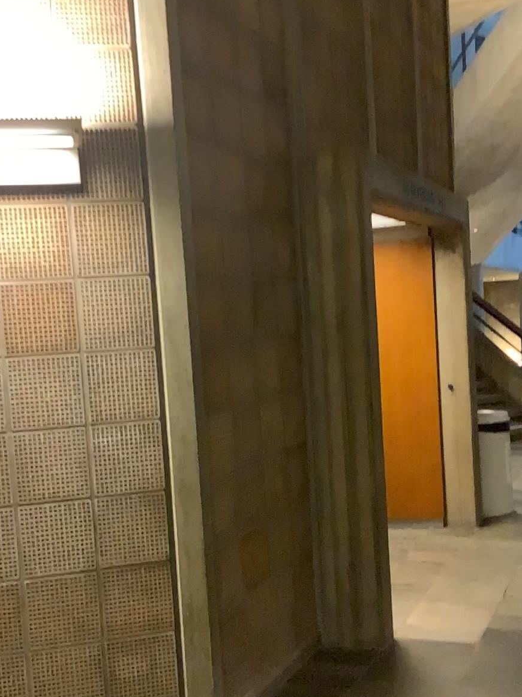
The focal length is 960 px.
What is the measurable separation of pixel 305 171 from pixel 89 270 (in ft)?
4.98

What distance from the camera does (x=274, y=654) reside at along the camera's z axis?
159 inches

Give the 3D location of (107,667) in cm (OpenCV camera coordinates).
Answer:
(-54, 111, 334)

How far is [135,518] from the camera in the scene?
335 centimetres

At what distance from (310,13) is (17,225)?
7.36ft

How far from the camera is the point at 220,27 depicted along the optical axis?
12.4 feet

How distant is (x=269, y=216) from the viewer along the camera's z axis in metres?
4.18

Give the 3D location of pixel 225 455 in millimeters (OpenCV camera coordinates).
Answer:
(-138, 409, 3661)

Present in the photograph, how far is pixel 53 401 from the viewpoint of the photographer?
328 centimetres

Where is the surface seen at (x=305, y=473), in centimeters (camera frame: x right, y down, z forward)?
(21, 58, 440)

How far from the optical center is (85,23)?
326cm

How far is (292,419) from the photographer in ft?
14.4

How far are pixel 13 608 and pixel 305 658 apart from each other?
148cm

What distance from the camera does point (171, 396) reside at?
10.9ft

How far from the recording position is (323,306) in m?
4.32

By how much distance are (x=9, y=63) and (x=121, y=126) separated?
16.0 inches
